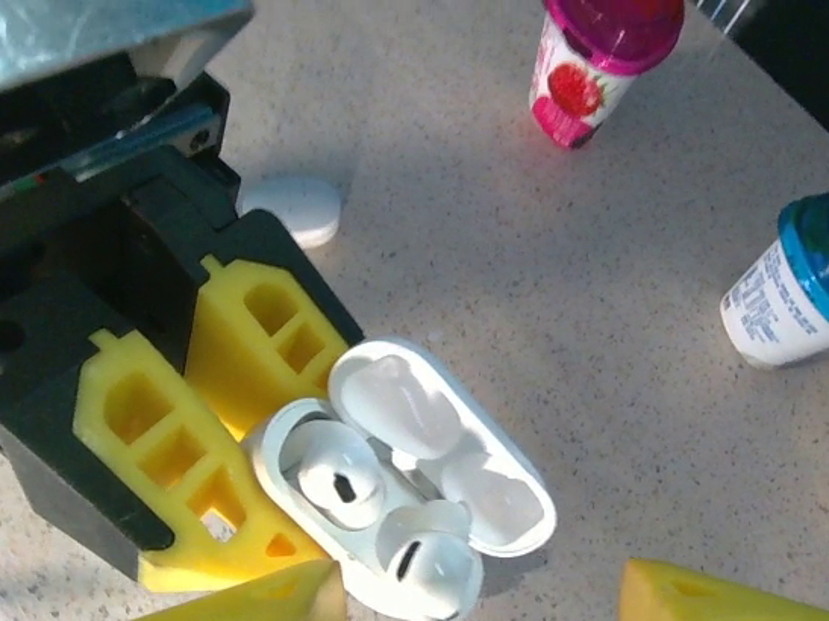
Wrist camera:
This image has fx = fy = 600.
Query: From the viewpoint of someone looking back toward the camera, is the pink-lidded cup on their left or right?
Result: Left
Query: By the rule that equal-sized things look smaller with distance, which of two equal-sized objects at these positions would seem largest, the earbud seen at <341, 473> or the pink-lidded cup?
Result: The earbud
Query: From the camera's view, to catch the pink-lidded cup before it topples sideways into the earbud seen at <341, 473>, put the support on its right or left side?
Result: Left
